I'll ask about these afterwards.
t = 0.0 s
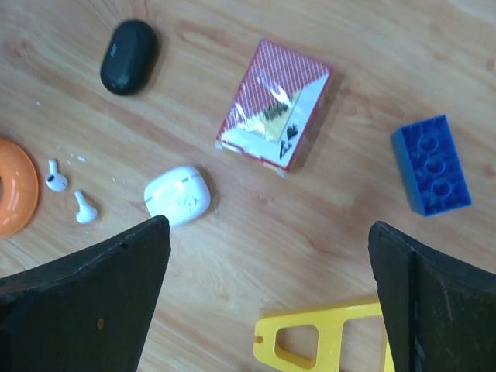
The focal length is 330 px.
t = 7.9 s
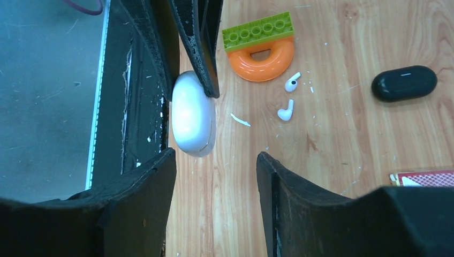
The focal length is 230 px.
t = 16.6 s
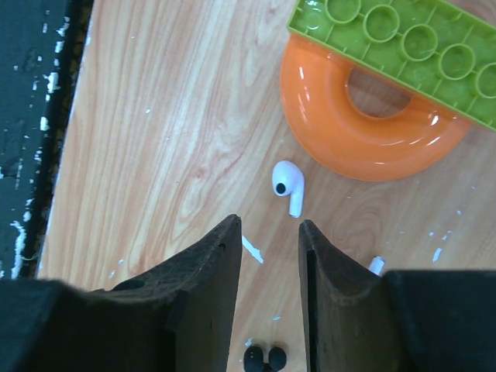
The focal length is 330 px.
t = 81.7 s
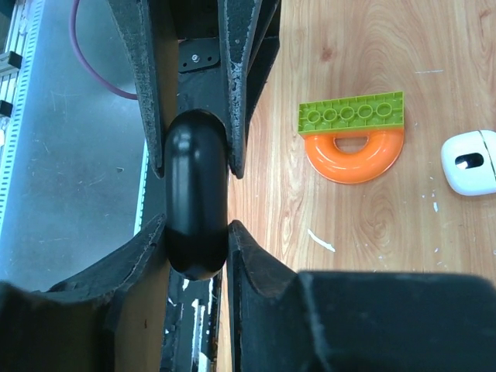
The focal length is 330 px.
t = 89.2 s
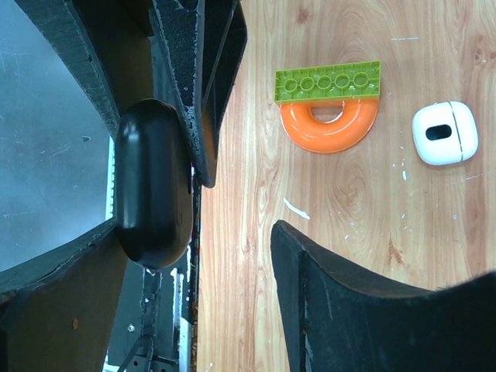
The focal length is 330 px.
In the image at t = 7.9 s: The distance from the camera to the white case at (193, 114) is 12.9 centimetres.
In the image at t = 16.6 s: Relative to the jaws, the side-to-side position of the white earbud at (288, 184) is 0.9 centimetres right.
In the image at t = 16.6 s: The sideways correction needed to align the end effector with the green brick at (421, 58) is 5.9 centimetres right.
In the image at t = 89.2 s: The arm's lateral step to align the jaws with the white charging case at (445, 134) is 20.4 centimetres right.
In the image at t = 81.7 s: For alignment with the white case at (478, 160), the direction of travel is right.
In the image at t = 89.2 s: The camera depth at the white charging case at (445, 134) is 28.1 centimetres.
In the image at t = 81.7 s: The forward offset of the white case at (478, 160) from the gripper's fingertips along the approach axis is 10.5 centimetres.
